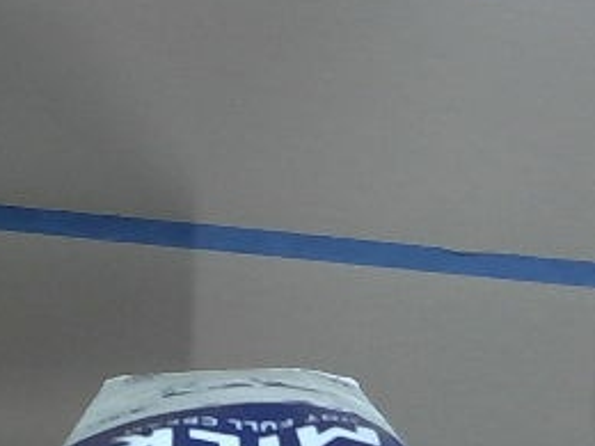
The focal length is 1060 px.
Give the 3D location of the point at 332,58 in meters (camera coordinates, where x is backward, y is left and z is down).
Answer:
(-0.415, -0.013, -0.064)

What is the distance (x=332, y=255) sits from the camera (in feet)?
1.365

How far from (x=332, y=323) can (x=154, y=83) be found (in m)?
0.116

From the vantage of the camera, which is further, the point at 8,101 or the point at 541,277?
the point at 541,277

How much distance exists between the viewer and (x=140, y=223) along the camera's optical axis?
406mm

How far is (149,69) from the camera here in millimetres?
406

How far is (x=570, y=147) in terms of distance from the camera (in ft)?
1.405

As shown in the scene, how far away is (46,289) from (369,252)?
125 mm

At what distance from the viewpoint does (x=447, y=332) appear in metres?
0.423

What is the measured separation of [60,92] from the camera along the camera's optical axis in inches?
15.80

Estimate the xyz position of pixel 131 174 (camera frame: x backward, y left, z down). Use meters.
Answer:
(-0.406, 0.064, -0.018)

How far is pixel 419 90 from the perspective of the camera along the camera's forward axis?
16.52 inches

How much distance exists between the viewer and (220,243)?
410 mm

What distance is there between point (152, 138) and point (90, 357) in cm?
8.8

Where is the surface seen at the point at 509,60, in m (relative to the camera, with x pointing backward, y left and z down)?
(-0.424, -0.081, -0.063)

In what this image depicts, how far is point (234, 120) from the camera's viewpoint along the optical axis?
41.0cm

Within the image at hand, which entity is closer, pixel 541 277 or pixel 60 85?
pixel 60 85

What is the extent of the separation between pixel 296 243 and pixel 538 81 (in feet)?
0.372

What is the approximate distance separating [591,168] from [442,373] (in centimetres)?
9.9

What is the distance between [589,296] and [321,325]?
105 mm
